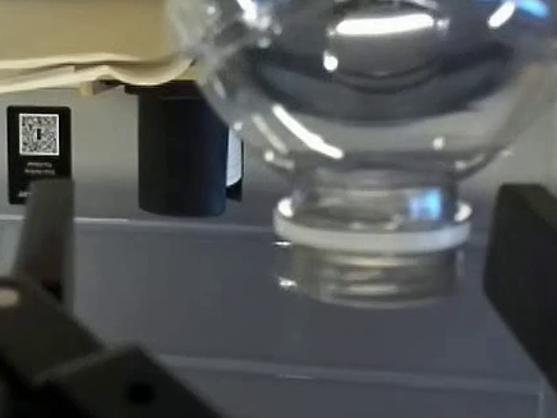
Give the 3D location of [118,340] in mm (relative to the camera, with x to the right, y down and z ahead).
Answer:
(-120, 98, 700)

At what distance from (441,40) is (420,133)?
0.01m

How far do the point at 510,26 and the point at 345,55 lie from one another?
21 millimetres

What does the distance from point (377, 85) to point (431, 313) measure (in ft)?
1.86

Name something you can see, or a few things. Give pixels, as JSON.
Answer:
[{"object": "white ring", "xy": [373, 237]}]

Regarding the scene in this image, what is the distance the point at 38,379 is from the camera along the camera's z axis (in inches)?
3.77

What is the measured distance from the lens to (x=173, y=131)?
563 mm

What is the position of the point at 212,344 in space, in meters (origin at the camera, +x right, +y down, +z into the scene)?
(-0.049, 0.098, 0.695)

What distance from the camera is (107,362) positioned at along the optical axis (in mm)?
99

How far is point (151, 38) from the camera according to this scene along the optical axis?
1.252 ft

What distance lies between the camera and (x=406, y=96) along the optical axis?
128 millimetres

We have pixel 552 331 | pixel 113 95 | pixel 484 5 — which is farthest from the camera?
pixel 113 95

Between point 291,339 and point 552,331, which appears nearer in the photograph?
point 552,331

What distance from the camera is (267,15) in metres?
0.12

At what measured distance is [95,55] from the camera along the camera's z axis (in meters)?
0.38

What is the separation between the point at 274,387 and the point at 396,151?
1.909ft

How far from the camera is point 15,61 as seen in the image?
39.0 cm

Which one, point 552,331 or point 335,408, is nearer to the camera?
point 552,331
